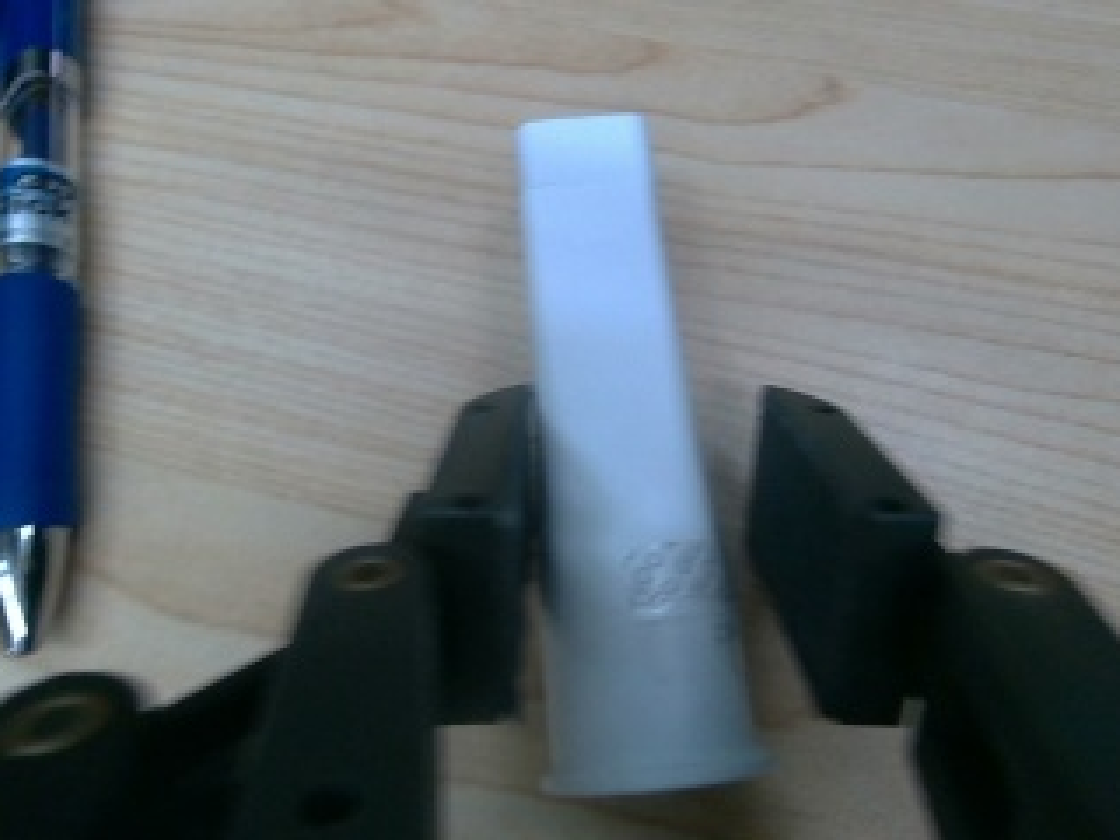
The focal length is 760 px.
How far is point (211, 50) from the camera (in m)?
0.138
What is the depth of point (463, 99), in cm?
13.5
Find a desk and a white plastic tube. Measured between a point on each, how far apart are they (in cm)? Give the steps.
Desk: pixel (1055, 211), depth ~ 12.8 cm
White plastic tube: pixel (624, 456), depth ~ 9.2 cm
Difference in the image plane ~ 8.6 cm
Depth difference = 12.8 - 9.2 = 3.6 cm
Distance = sqrt(difference in the image plane**2 + depth difference**2) = sqrt(8.6**2 + 3.6**2) = 9.3 cm
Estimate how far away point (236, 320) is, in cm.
12.1
